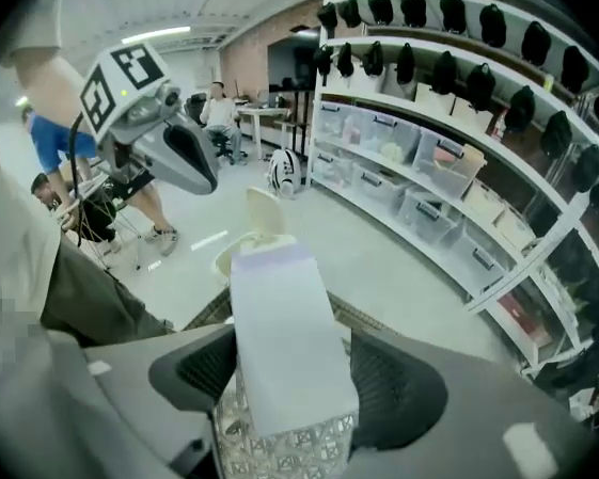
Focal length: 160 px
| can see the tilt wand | 0 |
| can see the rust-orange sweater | 0 |
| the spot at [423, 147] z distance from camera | 79 centimeters |
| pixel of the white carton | [282, 320] |
